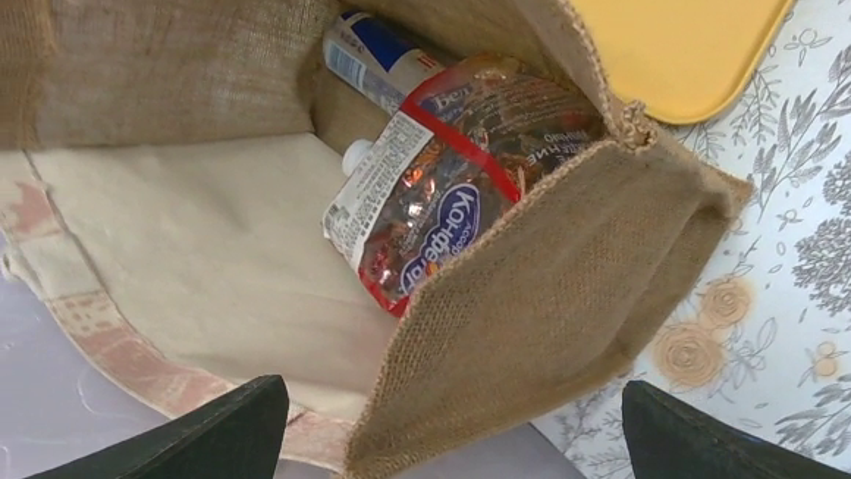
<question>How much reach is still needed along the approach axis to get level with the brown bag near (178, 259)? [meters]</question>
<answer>I'd say 0.175 m.</answer>
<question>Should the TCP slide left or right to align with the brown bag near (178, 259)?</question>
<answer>Going by the photo, left.</answer>
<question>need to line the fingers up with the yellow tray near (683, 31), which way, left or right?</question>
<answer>My answer: right.</answer>
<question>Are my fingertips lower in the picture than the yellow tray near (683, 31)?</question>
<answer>Yes.</answer>
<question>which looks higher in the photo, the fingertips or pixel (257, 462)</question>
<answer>In the photo, the fingertips appear higher than pixel (257, 462).</answer>
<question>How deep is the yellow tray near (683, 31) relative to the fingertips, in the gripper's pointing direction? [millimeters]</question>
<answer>Something like 272 mm.</answer>
